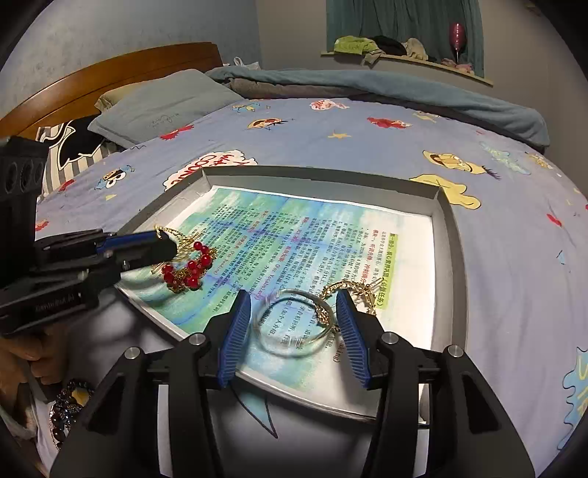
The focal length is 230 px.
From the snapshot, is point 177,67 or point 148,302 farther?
point 177,67

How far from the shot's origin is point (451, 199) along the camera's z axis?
21.8cm

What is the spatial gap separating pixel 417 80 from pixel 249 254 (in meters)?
1.043

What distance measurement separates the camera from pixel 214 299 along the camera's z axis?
158mm

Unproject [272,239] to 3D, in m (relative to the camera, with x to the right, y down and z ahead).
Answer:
(-0.017, -0.003, 0.201)

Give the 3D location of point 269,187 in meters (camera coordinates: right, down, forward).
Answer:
(-0.025, -0.063, 0.257)

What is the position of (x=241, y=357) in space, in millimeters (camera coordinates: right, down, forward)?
(-29, 68, 120)

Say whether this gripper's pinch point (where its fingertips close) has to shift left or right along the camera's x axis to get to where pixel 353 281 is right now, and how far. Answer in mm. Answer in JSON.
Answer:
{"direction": "right", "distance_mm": 43}

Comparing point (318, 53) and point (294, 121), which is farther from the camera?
point (318, 53)

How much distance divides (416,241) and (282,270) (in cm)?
11.5

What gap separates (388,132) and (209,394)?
557 mm

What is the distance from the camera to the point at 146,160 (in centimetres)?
45.0

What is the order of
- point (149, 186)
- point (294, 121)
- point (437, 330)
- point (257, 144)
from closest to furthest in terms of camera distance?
1. point (437, 330)
2. point (149, 186)
3. point (257, 144)
4. point (294, 121)

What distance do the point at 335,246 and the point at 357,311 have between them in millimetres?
88

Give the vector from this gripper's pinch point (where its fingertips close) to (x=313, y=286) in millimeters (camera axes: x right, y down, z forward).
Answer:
(14, -5, 27)

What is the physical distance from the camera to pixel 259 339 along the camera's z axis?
0.422 ft

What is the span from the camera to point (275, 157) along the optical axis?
35.8 cm

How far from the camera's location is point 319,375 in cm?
10.7

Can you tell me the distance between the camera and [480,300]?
11.9 cm

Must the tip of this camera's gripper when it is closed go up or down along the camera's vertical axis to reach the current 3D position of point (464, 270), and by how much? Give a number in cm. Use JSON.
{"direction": "up", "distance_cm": 2.0}

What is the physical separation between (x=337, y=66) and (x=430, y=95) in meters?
1.396

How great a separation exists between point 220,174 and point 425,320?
0.906 ft

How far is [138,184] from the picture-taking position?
35.5 cm

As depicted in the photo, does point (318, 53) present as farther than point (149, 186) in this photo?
Yes

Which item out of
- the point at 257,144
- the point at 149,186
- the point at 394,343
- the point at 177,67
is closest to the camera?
the point at 394,343

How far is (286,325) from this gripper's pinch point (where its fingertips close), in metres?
0.017

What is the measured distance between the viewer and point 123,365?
0.055 m
